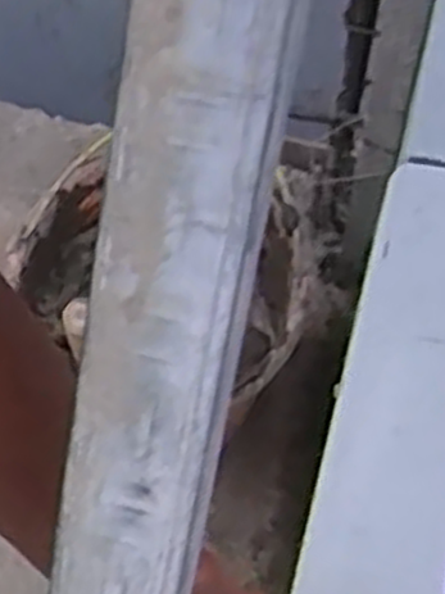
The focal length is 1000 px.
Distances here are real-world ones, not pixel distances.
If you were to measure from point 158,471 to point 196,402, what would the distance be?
0.070 feet

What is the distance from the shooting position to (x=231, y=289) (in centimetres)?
22.3

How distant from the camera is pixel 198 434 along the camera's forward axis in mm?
231

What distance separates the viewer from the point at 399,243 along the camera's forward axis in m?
0.621

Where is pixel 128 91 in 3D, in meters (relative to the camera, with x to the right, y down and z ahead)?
(-0.020, -0.044, 0.217)

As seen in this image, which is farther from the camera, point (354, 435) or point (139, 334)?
point (354, 435)

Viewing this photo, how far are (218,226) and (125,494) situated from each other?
0.230 ft

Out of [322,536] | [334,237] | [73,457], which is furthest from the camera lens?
[334,237]

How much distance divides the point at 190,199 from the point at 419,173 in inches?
17.25

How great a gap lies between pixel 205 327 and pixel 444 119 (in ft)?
1.592

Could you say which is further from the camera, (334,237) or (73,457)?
(334,237)

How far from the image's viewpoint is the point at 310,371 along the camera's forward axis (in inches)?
41.09

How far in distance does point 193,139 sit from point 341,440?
350mm

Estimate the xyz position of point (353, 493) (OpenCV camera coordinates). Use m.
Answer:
(0.068, 0.102, 0.519)

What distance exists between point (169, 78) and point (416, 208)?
1.418 feet

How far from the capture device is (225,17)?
0.696 feet

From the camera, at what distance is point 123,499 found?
9.48 inches

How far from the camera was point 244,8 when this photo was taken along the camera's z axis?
211mm

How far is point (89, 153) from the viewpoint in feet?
3.035

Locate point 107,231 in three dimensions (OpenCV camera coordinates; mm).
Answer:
(-26, -15, 224)

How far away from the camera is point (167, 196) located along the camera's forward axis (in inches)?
8.76

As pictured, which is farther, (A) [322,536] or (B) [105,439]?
(A) [322,536]

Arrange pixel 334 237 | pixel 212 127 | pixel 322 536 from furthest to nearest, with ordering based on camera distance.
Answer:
pixel 334 237
pixel 322 536
pixel 212 127
